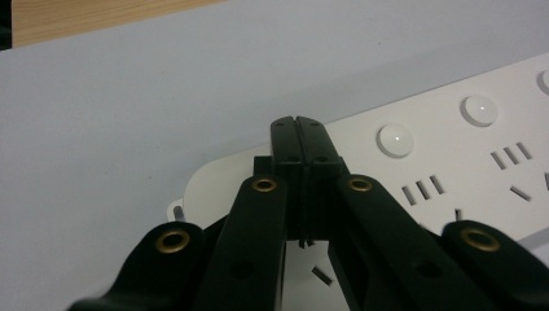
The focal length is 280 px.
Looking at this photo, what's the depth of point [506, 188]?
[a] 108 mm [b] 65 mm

[a] 108 mm

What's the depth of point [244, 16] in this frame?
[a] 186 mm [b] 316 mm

[a] 186 mm

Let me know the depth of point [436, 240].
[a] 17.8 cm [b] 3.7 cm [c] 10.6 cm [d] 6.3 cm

[d] 6.3 cm

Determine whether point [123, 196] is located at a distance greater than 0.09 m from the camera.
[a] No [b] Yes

[b] Yes

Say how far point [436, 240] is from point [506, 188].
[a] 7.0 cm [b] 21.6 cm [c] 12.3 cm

[a] 7.0 cm

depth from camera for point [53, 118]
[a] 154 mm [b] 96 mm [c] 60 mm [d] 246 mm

[a] 154 mm

